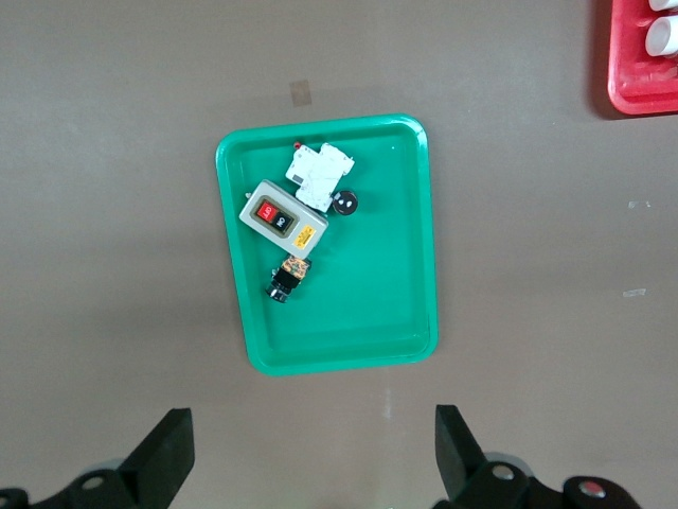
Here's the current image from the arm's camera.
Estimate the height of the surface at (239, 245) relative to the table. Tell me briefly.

Relative to the table, the height of the surface at (239, 245) is 0.032 m.

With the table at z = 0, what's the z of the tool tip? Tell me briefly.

The fingertips are 0.405 m off the table.

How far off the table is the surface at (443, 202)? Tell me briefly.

The surface at (443, 202) is 0.000 m above the table.

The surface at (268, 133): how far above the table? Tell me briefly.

The surface at (268, 133) is 0.024 m above the table.

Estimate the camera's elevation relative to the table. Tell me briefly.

The camera is 0.550 m above the table.

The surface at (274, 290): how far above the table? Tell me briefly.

Measured up from the table, the surface at (274, 290) is at 0.033 m.

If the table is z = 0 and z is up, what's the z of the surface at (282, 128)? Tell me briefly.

The surface at (282, 128) is 0.023 m above the table.

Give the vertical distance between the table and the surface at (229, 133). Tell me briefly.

The surface at (229, 133) is 0.024 m above the table.

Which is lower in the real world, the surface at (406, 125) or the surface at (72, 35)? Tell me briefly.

The one that's lower is the surface at (72, 35).

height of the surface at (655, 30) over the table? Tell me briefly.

The surface at (655, 30) is 0.018 m above the table.

